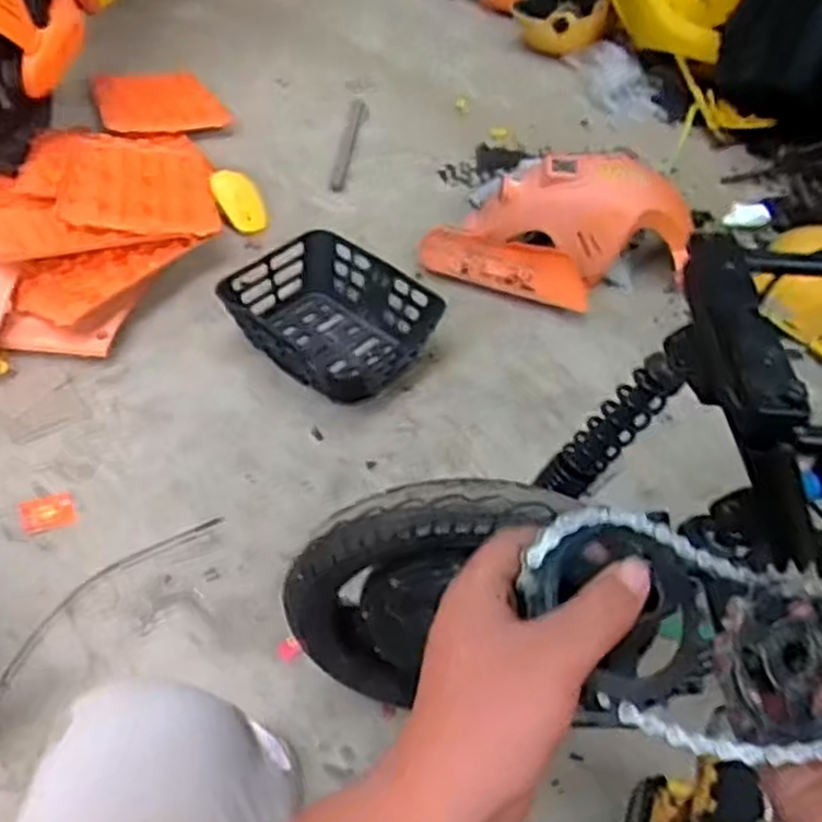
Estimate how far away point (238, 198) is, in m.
1.50
